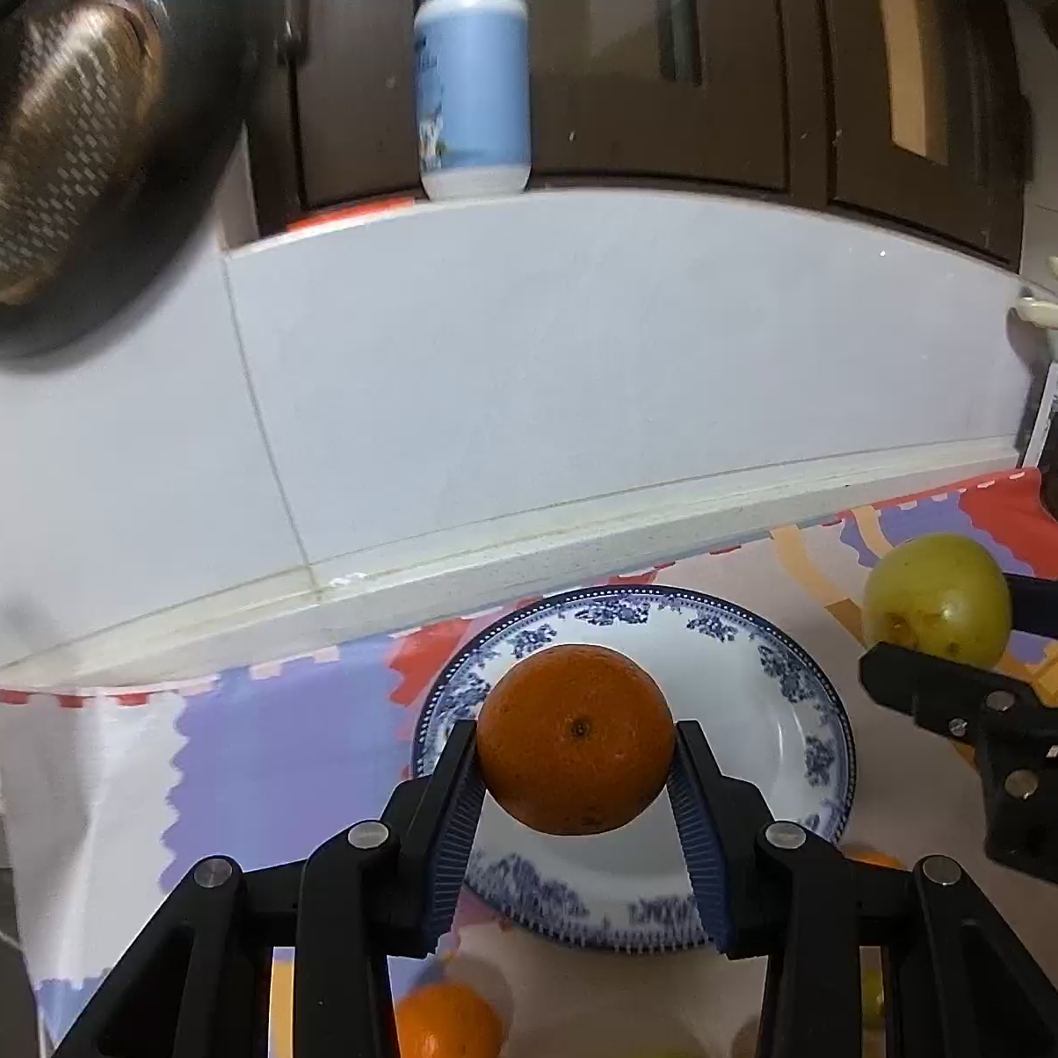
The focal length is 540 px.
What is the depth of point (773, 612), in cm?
32.5
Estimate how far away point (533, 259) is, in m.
0.23
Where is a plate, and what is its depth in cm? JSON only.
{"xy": [774, 720], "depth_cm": 25.8}
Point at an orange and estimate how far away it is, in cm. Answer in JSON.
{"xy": [574, 728], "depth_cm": 9.3}
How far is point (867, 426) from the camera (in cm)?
36.8
